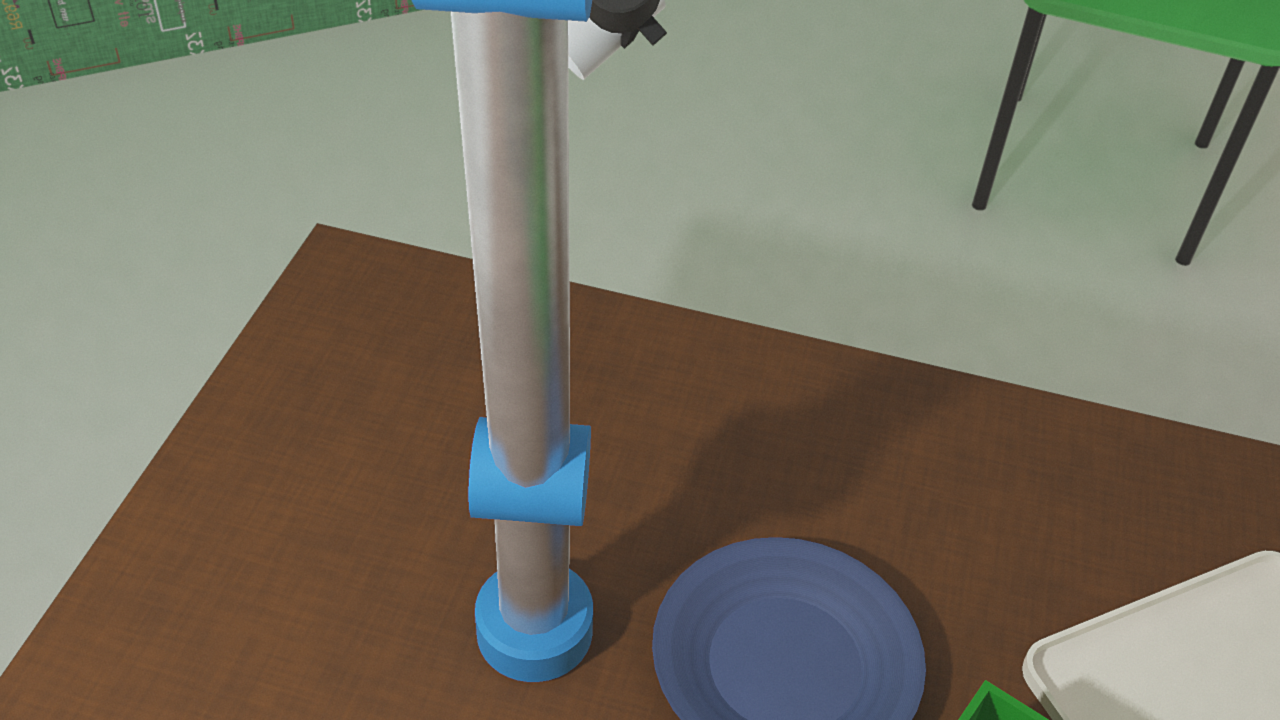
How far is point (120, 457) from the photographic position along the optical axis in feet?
6.810

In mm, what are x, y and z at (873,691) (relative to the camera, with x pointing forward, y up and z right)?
(884, -216, 152)

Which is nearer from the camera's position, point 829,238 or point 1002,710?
point 1002,710

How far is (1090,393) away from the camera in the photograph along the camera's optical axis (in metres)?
2.258

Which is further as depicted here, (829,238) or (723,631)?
(829,238)

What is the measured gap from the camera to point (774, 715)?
87.3cm

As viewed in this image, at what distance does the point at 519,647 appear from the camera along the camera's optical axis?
2.835ft

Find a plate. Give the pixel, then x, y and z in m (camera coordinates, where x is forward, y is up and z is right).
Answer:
[786,638], at (0.913, -0.187, 0.098)

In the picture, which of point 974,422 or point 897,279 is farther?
point 897,279

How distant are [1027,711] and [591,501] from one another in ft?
1.116

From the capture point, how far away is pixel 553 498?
75.9 cm

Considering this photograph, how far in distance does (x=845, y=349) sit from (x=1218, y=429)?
1357mm

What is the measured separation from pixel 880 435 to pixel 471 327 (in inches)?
13.33

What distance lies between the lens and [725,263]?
8.002 feet

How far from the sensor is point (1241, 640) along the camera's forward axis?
92.9 cm

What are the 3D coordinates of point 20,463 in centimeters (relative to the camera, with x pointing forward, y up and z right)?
(205.9, -15.7, -93.8)

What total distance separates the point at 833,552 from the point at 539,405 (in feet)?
1.070

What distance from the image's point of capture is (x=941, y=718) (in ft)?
2.893
